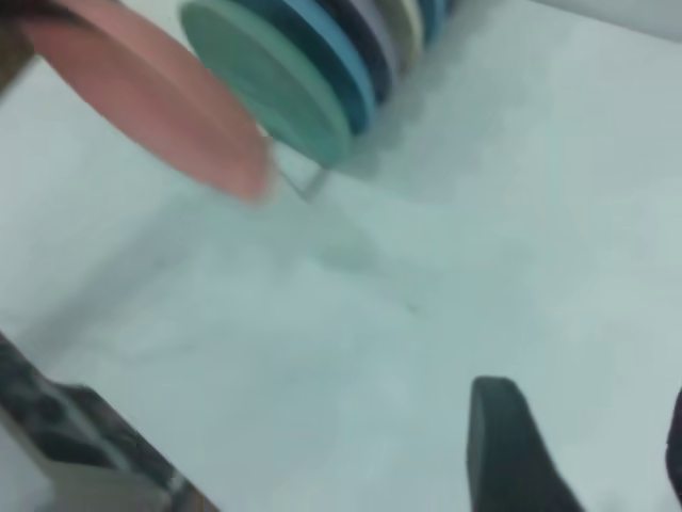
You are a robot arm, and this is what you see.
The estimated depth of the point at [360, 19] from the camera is 52.1 centimeters.
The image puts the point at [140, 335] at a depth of 67.2 centimeters.
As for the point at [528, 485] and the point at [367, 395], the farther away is the point at [367, 395].
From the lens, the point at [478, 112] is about 63.0 centimeters away.
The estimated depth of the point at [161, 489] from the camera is 59.8 centimeters.
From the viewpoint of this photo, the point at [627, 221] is 53.9 centimeters away.
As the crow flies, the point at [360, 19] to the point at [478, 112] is 16.8 centimeters.
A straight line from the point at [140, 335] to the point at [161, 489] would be 15.7 centimeters long.
